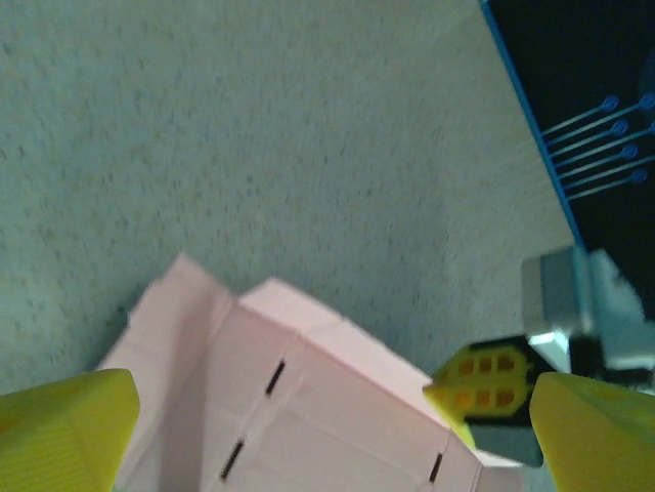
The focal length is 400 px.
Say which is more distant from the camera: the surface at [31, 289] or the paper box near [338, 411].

the paper box near [338, 411]

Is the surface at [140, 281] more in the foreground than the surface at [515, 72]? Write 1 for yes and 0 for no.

1

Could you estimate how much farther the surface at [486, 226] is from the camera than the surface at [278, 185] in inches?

6.4 inches

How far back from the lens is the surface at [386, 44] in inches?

15.8 inches

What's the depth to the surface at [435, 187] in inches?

15.4 inches

